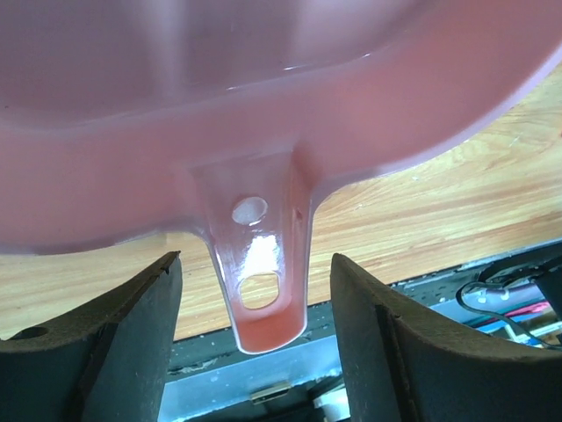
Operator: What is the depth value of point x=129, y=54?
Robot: About 8.1 cm.
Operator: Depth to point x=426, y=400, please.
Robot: About 6.7 cm.
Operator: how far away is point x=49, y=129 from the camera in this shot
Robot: About 8.8 cm.
